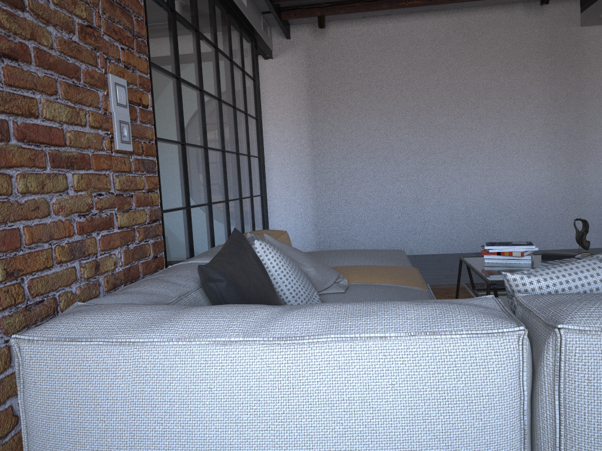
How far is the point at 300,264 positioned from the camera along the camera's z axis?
226 centimetres

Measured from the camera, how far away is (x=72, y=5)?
1566mm

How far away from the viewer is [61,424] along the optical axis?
41.1 inches

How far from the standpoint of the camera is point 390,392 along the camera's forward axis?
959 millimetres

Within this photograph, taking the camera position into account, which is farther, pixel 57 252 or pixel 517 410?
pixel 57 252

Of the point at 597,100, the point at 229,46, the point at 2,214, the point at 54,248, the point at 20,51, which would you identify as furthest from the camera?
the point at 597,100

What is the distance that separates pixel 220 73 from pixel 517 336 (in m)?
3.42

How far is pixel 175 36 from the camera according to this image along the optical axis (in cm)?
299

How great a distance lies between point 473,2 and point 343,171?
2.27m

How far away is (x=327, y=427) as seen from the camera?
0.96 m

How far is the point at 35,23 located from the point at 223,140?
2.50 metres

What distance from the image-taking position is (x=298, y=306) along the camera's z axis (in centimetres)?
116

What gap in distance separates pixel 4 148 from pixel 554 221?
5.82 meters

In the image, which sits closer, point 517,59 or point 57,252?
point 57,252

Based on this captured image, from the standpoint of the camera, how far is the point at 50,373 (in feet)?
3.45

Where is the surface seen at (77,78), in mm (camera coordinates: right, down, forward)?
(-676, -457, 1580)

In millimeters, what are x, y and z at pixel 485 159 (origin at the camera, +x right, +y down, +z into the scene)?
(2080, -785, 5883)

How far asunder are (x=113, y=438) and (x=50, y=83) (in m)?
0.97

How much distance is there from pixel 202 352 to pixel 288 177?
5235 millimetres

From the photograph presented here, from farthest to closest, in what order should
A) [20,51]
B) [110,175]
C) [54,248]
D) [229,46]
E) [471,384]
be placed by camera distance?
1. [229,46]
2. [110,175]
3. [54,248]
4. [20,51]
5. [471,384]

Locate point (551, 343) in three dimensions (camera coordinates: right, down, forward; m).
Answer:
(0.45, 0.21, 0.94)

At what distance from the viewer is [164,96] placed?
2.79 m

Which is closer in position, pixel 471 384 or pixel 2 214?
pixel 471 384
